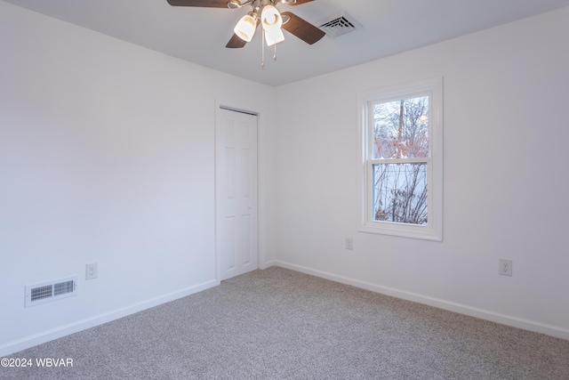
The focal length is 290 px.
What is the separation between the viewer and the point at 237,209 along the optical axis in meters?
3.78

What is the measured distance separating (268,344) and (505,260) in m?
2.08

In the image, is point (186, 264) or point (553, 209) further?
point (186, 264)

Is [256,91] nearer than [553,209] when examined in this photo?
No

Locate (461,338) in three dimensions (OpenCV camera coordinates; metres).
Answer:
(1.36, 1.14, 2.25)

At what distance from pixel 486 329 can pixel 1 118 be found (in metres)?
4.01

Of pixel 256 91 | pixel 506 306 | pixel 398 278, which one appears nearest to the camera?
pixel 506 306

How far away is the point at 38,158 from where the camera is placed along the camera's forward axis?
223 centimetres

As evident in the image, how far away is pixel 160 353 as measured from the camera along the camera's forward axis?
6.83 feet

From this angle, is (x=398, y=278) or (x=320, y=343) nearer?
(x=320, y=343)

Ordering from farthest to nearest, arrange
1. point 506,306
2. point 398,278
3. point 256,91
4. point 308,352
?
1. point 256,91
2. point 398,278
3. point 506,306
4. point 308,352

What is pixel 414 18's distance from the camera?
7.61 feet

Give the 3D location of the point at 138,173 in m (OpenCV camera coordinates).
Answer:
(-1.38, -0.16, 2.78)

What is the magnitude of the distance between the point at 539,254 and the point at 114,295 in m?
3.58

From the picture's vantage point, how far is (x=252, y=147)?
3.93 m

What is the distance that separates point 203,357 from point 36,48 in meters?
2.59

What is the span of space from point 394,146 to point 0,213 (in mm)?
3430

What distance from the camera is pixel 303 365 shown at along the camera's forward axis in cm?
195

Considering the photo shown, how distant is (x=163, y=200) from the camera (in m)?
2.97

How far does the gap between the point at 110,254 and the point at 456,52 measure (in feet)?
11.8

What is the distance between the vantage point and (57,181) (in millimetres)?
2316

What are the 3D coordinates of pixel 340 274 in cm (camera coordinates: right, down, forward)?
(68, 101, 351)

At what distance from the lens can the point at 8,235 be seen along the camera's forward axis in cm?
210
